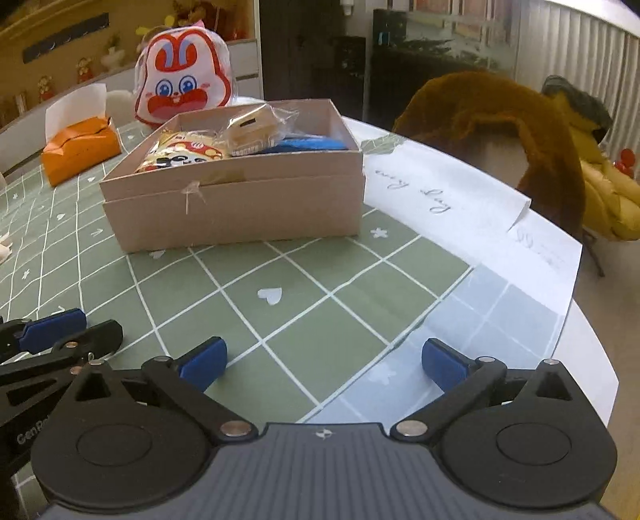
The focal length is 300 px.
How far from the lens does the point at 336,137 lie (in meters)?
0.29

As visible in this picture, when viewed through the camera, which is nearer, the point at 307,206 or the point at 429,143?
the point at 307,206

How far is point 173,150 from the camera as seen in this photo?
0.672ft

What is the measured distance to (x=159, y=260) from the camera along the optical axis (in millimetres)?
205

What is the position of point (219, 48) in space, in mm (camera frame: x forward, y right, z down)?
(425, -198, -422)

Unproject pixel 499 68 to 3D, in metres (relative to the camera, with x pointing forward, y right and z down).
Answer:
(1.324, 1.116, -1.285)

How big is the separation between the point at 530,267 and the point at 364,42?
2.31 meters

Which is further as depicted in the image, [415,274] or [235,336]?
[415,274]

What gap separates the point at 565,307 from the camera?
0.554 ft

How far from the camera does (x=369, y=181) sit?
29.2 cm

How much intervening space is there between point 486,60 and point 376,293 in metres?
1.94

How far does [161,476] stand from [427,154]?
0.39 m

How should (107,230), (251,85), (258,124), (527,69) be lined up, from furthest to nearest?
(527,69) → (251,85) → (107,230) → (258,124)

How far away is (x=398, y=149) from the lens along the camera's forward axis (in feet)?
1.16

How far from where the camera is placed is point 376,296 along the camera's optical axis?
0.18 meters

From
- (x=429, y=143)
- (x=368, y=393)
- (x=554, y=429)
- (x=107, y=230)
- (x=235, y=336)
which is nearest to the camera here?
(x=554, y=429)

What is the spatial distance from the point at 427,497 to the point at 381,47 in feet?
7.89

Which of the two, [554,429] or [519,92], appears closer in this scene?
[554,429]

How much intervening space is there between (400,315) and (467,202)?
168mm

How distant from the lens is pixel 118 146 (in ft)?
1.32

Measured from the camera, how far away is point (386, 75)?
1.83 m

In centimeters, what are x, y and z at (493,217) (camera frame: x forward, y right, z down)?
(25.0, 16.3, -5.1)

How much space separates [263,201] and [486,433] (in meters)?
0.18
